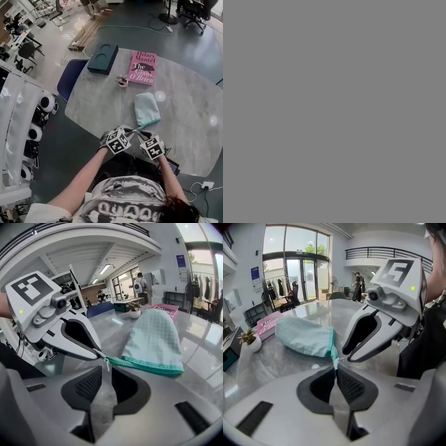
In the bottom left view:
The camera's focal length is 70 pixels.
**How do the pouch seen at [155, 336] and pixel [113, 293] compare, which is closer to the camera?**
pouch seen at [155, 336]

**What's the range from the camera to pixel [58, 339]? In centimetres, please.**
8.5

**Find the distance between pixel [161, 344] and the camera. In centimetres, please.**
12.8

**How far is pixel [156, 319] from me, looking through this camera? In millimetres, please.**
152

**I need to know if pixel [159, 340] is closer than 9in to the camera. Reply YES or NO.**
YES.

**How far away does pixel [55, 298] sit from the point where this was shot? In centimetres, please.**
7.2

